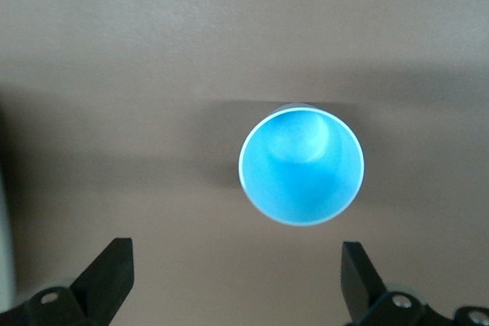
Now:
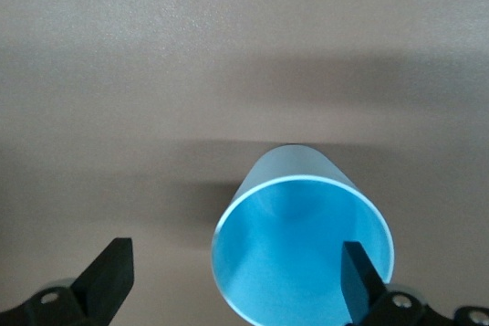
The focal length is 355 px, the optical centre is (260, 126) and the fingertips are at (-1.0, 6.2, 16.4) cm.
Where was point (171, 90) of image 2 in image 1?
[205, 62]
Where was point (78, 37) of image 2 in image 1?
[136, 22]
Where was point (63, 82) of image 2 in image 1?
[123, 56]
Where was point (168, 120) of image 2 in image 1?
[202, 85]
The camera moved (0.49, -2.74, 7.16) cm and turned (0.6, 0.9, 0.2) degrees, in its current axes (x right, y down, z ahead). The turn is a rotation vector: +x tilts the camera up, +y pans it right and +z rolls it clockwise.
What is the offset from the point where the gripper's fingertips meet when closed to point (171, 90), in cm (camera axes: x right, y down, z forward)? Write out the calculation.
Same point in image 1: (205, 62)
Lens distortion: small
Corrected for the turn = (205, 62) rotated by (-0.6, -0.9, -0.2) degrees = (199, 66)
Parallax in x = 199 - 171 = 28 px
Pixels from centre = 199 - 260 = -61 px
Depth = (focal length · move right - pixels from centre · move ahead) / parallax = (355 · 0.49 - (-61) · 7.16) / 28 = (173.95 - (-436.76)) / 28 = 610.71 / 28 = 21.8 cm
Right of the camera = (x - centre x) · depth / focal length = (171 - 260) · 21.8 / 355 = -5.5 cm
Down from the camera = (y - centre y) · depth / focal length = (90 - 126) · 21.8 / 355 = -2.2 cm
Offset = (right, down, depth) - fingertips = (-5.5, -2.2, 21.8) - (-1.0, 6.2, 16.4) = (-4.5, -8.4, 5.4) cm
Is that point where the fingertips would close? no
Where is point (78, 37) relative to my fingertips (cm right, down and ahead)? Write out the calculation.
Same point in image 1: (136, 22)
Lens distortion: small
Corrected for the turn = (136, 22) rotated by (-0.6, -0.9, -0.2) degrees = (130, 26)
Parallax in x = 130 - 78 = 52 px
Pixels from centre = 130 - 260 = -130 px
Depth = (focal length · move right - pixels from centre · move ahead) / parallax = (355 · 0.49 - (-130) · 7.16) / 52 = (173.95 - (-930.8)) / 52 = 1104.75 / 52 = 21.2 cm
Right of the camera = (x - centre x) · depth / focal length = (78 - 260) · 21.2 / 355 = -10.9 cm
Down from the camera = (y - centre y) · depth / focal length = (37 - 126) · 21.2 / 355 = -5.3 cm
Offset = (right, down, depth) - fingertips = (-10.9, -5.3, 21.2) - (-1.0, 6.2, 16.4) = (-9.9, -11.5, 4.8) cm
Is that point where the fingertips would close? no
